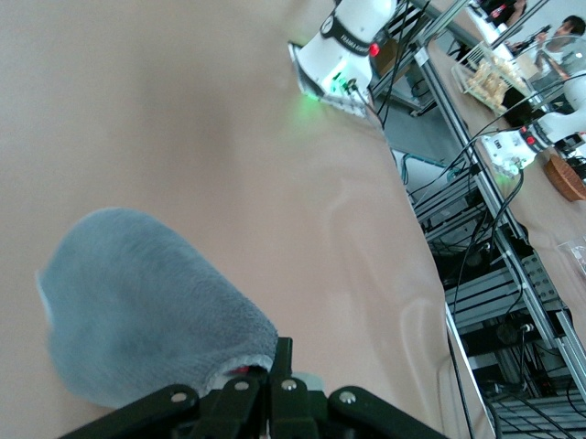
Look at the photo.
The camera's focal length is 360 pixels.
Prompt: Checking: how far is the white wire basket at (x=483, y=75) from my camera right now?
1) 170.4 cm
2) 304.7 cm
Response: 1

